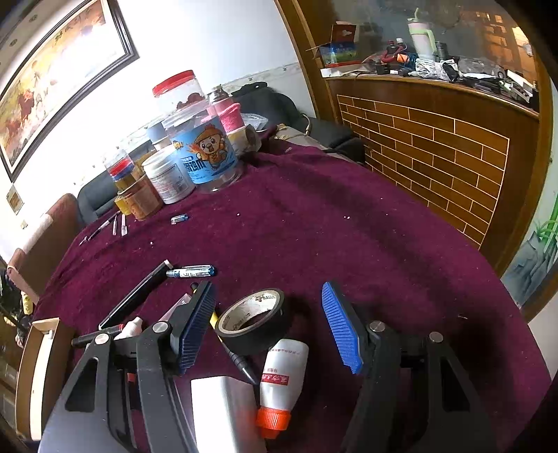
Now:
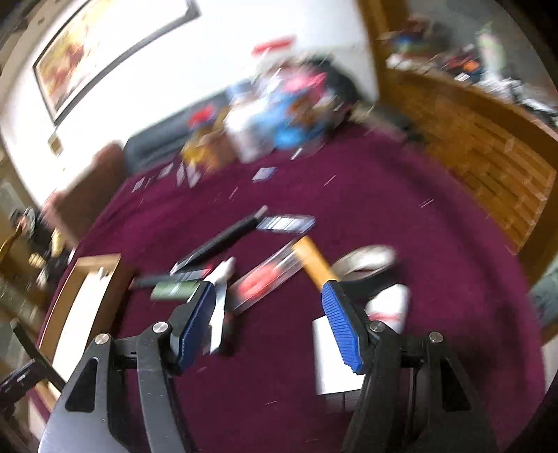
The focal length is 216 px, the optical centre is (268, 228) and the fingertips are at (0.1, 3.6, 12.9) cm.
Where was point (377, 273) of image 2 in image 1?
[258, 325]
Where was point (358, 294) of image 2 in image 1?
[244, 350]
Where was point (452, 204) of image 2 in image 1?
[378, 212]
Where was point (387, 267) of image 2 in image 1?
[269, 318]
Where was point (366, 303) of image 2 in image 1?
[258, 359]
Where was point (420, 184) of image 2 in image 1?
[338, 196]
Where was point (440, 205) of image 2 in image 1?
[363, 216]
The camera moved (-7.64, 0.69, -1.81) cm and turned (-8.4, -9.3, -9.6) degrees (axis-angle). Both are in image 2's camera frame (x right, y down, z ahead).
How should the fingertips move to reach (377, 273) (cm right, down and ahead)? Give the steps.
In image 1: (258, 325)
Lens distortion: too large to triangulate
Depth ≈ 15.0 cm
Right of the camera ≈ 8.5 cm
Down from the camera ≈ 3.5 cm
From the fingertips = (right, down, depth) − fingertips = (8.5, 3.5, 15.0) − (0.1, 3.6, 12.9) = (8.4, -0.1, 2.1) cm
Would closing now pinch that exact spot? no
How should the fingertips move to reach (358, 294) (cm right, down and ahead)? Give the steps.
In image 1: (244, 350)
Lens distortion: too large to triangulate
Depth ≈ 15.3 cm
Right of the camera ≈ 7.1 cm
Down from the camera ≈ 5.1 cm
From the fingertips = (right, down, depth) − fingertips = (7.1, 5.1, 15.3) − (0.1, 3.6, 12.9) = (7.0, 1.5, 2.4) cm
Would closing now pinch that exact spot? no
